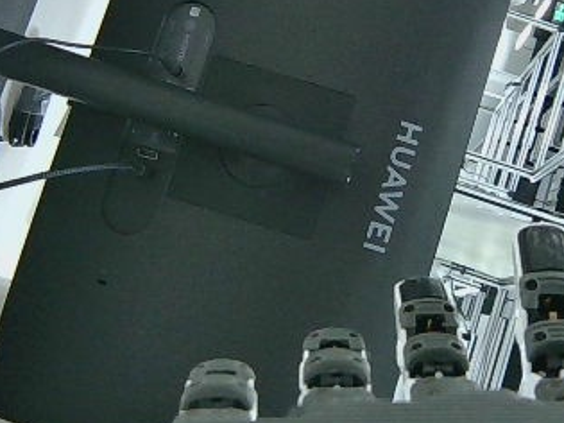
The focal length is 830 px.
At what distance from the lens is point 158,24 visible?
0.687 metres

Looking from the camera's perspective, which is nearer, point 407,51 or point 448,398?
point 448,398

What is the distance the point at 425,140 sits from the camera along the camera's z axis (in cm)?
65.5

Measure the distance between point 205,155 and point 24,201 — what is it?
0.335 m

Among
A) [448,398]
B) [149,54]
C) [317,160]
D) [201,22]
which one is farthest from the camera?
[201,22]

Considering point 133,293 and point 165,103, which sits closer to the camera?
point 165,103

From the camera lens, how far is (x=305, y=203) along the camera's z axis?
658mm

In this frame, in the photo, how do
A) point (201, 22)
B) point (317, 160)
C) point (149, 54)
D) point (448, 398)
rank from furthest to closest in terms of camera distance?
point (201, 22), point (149, 54), point (317, 160), point (448, 398)

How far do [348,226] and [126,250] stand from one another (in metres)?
0.176

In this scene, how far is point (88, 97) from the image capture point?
599 mm

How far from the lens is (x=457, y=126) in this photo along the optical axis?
0.655 meters

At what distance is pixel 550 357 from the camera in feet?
0.604

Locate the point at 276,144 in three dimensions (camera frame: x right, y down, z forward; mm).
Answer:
(-4, -48, 589)

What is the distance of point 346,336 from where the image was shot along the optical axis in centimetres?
21.8

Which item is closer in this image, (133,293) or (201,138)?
(201,138)

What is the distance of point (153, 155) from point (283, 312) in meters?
0.163

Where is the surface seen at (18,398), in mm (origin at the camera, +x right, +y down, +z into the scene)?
(-207, 147, 690)

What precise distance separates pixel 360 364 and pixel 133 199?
0.489 metres

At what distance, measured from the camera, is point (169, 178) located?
2.207 ft

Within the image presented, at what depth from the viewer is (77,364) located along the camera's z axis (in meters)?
0.680

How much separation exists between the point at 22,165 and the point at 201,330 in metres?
0.328

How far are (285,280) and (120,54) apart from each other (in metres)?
0.227

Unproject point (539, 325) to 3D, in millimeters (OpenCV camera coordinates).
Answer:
(61, 27, 194)
